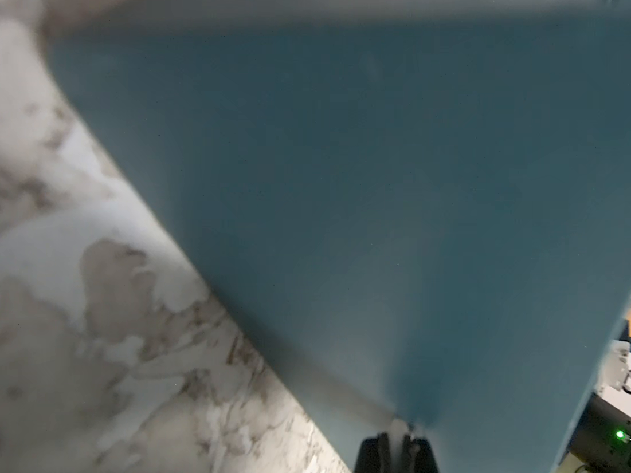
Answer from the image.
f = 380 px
Prompt: camera to the point at x=621, y=427 distance pls
A) 28.0 inches
B) 6.6 inches
C) 17.3 inches
D) 10.7 inches
Response: D

Prompt: Give the depth of the point at x=250, y=325 relative to the camera.
A) 1.6 inches
B) 0.8 inches
C) 0.3 inches
D) 3.6 inches
Response: D

Prompt: What is the depth value of the point at x=98, y=261?
A) 1.5 inches
B) 1.0 inches
C) 2.5 inches
Response: C

